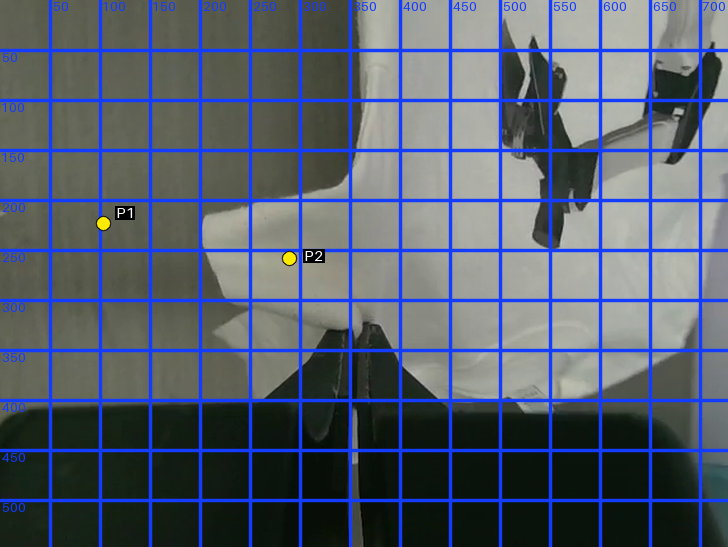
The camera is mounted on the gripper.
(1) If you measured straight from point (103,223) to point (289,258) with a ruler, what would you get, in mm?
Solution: 224
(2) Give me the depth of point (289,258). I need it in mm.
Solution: 147
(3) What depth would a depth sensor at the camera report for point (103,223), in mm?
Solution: 316
